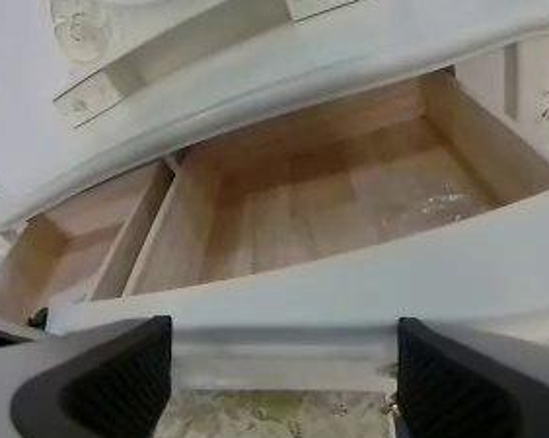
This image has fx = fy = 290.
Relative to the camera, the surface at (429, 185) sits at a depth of 26 cm.
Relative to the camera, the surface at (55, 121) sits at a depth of 58 cm.
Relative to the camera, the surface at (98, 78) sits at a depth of 51 cm.
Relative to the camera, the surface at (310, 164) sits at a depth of 36 cm.
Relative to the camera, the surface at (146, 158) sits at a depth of 30 cm.
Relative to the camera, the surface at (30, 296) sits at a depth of 40 cm.
